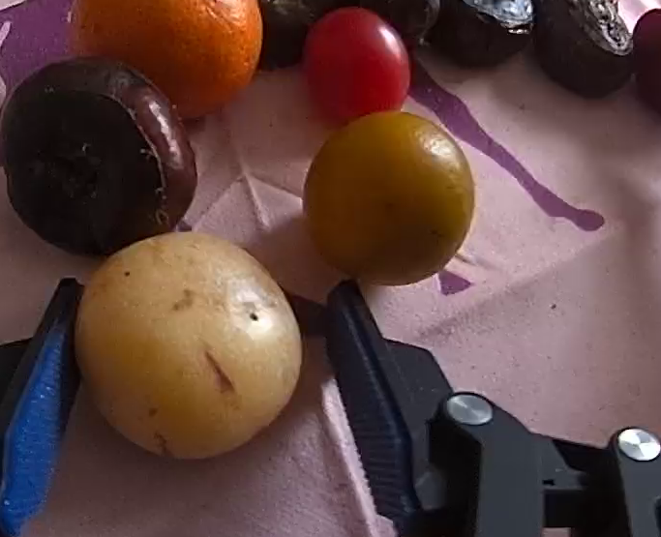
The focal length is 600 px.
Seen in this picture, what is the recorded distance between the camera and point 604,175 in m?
0.169

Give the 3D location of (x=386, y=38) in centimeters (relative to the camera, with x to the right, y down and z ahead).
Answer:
(1.6, -5.7, 14.2)

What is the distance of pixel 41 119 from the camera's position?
0.104m

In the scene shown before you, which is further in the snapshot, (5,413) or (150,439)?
(150,439)

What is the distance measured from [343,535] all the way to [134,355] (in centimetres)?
5.8

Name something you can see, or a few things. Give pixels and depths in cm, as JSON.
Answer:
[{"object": "dark brown fruit", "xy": [97, 155], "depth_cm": 10.6}, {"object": "yellow-orange fruit", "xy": [387, 210], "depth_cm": 11.3}, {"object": "pale yellow fruit", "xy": [188, 343], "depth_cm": 9.3}]

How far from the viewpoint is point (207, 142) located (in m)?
0.146

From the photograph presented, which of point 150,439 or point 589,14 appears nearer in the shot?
point 150,439

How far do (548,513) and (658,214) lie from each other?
123 millimetres

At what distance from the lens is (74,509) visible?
0.343 ft

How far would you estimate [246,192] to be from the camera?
0.143m

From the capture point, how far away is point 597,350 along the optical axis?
14.3cm

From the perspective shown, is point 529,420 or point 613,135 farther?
point 613,135

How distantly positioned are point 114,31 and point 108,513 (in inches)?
3.97

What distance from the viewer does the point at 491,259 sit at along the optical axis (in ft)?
0.489

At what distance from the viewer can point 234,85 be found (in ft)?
0.443

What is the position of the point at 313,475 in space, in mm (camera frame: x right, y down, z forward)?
(-2, 43, 118)

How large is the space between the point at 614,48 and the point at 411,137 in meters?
0.104
